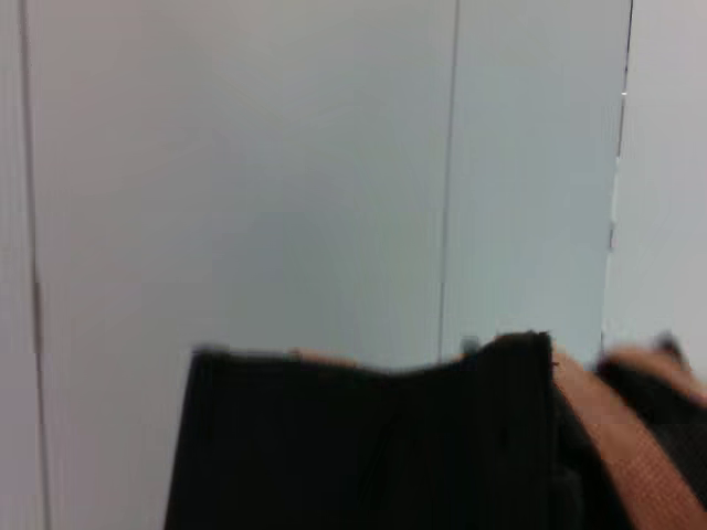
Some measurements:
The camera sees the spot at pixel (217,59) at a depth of 18.8 inches.
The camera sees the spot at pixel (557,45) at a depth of 31.3 inches.
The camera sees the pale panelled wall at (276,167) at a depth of 20.6 inches.
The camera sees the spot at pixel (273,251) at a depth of 21.0 inches.
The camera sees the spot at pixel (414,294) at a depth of 26.2 inches.
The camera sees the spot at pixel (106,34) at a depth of 16.7 inches.
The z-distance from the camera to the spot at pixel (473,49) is 26.6 inches.
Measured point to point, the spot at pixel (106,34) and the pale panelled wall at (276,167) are 6.0 inches apart.
